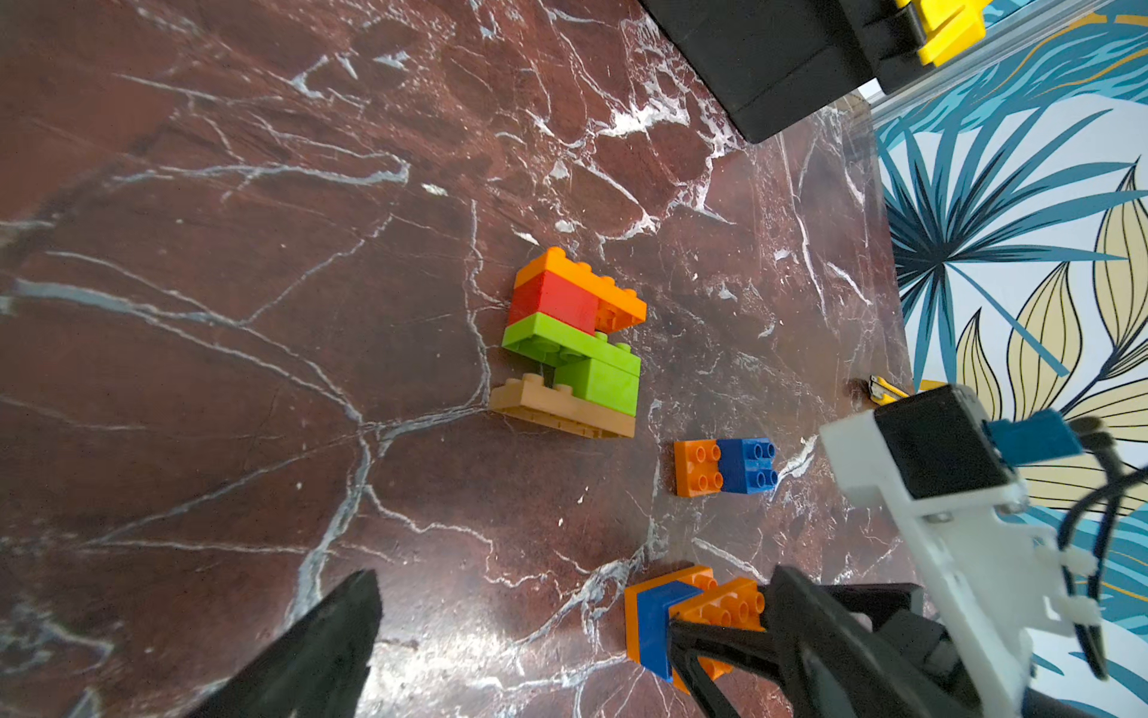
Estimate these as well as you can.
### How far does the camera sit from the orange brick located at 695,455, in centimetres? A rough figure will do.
25cm

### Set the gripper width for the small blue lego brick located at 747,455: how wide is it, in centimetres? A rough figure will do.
4cm

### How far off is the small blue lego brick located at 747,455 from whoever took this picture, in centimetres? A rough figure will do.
25cm

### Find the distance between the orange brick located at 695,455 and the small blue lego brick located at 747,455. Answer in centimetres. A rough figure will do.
4cm

